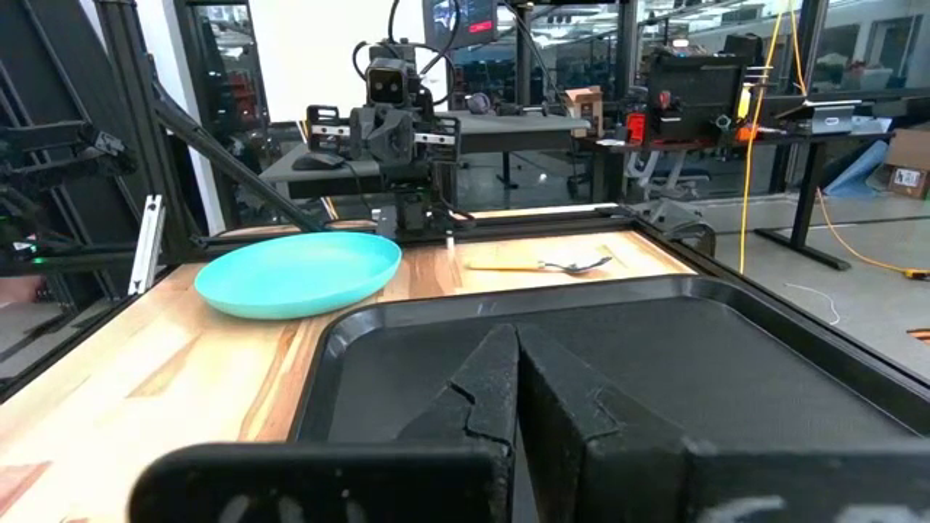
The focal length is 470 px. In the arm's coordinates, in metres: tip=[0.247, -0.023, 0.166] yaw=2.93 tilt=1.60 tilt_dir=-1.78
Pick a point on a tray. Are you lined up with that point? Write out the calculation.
Tray: at (737, 368)
Spot straight below the gripper: below the image
Gap right in the image ≈ 0.215 m
Gap up in the image ≈ 0.259 m
Image right, in the arm's axes = (cos(yaw), sin(yaw)) = (cos(2.93), sin(2.93)) = (-0.978, 0.210)
Image up, in the arm's axes = (-sin(yaw), cos(yaw)) = (-0.210, -0.978)
Move = gap right × image right + gap up × image up = 0.215 × (-0.978, 0.210) + 0.259 × (-0.210, -0.978) = (-0.265, -0.208) m
Target = tip + move = (0.247, -0.023) + (-0.265, -0.208) = (-0.018, -0.231) m
Distance to move = √((-0.265)² + (-0.208)²) = 0.337 m
Lined up (within 0.02 m)? 0.337 ≥ 0.02, so no
